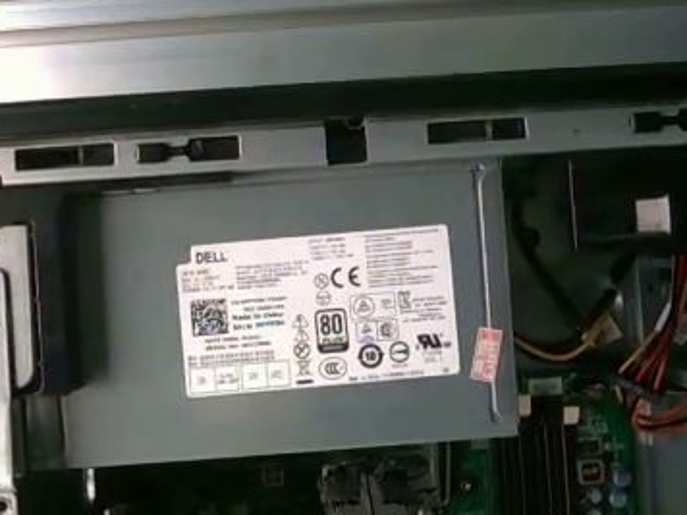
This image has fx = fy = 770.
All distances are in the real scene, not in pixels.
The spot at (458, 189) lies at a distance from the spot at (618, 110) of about 4.8 cm.
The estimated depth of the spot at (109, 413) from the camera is 21.2 cm.
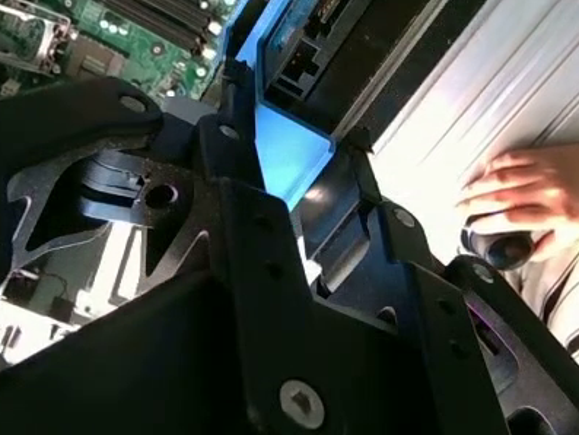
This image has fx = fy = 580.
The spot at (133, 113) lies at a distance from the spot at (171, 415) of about 5.8 cm.
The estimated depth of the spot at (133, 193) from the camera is 10.5 cm.
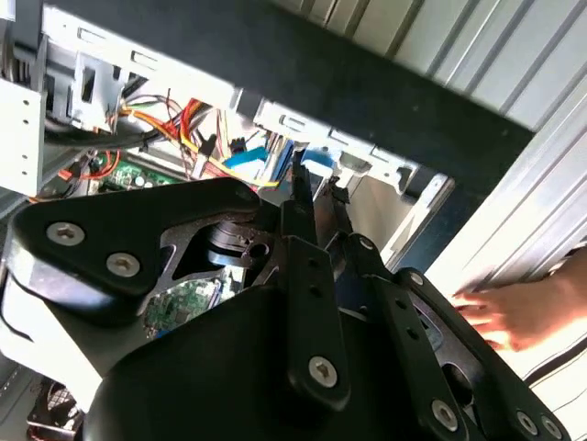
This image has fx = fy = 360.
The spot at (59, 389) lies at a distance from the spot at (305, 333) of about 42.6 cm.
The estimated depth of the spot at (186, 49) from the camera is 14.9 cm.
